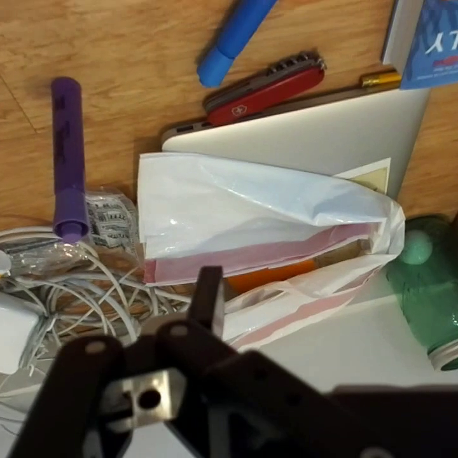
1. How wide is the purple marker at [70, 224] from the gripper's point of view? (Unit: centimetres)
1.6 centimetres
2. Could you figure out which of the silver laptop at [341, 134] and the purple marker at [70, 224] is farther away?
the silver laptop
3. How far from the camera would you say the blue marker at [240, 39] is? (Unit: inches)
11.5 inches
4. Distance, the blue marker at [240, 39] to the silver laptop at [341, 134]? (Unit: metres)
0.129 metres
